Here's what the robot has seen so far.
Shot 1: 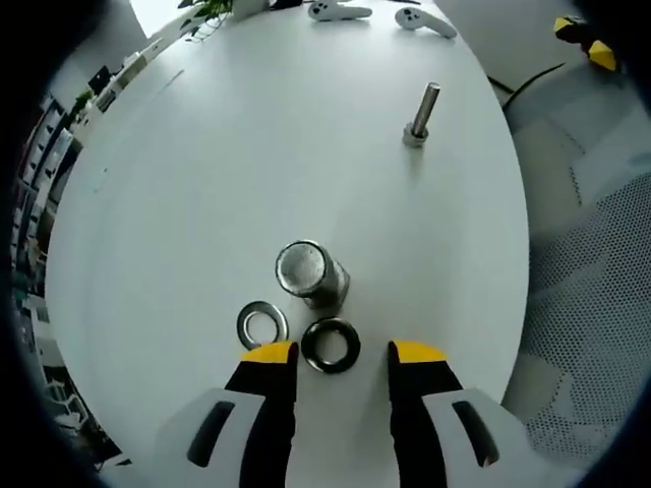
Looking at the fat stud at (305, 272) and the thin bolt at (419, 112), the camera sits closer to the fat stud.
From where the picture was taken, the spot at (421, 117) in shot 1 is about 12.8 centimeters away.
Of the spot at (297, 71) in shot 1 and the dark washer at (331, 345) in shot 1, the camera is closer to the dark washer at (331, 345) in shot 1.
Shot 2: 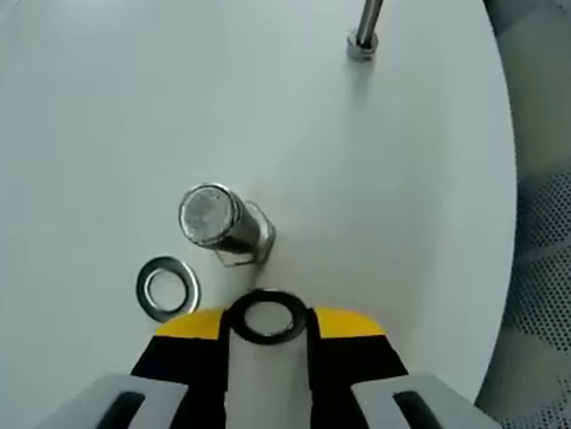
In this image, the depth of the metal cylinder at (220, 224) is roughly 8.3 centimeters.
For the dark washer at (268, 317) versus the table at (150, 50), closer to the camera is the dark washer.
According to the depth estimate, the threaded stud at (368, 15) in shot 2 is 12.9 centimeters from the camera.
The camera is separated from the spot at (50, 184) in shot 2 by 15.4 centimeters.
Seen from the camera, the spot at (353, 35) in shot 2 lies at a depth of 15.4 centimeters.
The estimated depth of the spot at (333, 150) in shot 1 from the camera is 15.9 centimeters.
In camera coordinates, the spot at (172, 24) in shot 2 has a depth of 17.2 centimeters.
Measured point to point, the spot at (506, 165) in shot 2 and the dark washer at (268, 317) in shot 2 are 17.8 centimeters apart.
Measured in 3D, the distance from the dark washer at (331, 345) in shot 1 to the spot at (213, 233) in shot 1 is 11.9 centimeters.
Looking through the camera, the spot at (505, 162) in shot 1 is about 15.7 centimeters away.
